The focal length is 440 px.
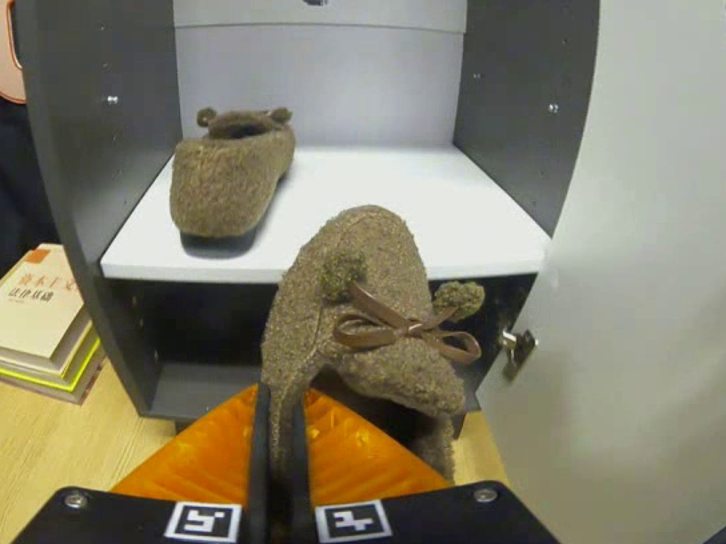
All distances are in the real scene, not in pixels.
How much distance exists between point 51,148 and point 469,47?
0.45 m

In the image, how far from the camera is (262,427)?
0.12 meters

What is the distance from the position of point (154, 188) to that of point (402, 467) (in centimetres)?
34.3

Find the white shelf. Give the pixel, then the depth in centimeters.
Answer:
[433,224], 34.2 centimeters

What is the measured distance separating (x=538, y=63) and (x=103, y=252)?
37.6 cm

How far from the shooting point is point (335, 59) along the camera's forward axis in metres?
0.44

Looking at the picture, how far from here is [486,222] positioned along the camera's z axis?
34.9 cm

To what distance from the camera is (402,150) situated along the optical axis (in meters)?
0.51

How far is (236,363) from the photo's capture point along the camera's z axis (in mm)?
407

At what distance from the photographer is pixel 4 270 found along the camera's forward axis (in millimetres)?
741

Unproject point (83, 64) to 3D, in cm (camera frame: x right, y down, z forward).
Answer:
(-16.9, -14.3, 19.8)

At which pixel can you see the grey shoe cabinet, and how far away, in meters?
(86,44), 0.194 meters

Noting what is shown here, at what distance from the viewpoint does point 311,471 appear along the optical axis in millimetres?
100

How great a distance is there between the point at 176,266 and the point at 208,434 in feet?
0.57

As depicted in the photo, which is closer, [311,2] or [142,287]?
[142,287]

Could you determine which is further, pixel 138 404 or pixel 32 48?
pixel 138 404

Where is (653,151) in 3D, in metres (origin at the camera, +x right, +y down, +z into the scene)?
(0.161, -0.064, 0.190)

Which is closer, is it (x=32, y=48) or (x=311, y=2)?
(x=32, y=48)

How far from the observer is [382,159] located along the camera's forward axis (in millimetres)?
467

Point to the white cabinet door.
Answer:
[699,244]

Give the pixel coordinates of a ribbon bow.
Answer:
(373, 311)
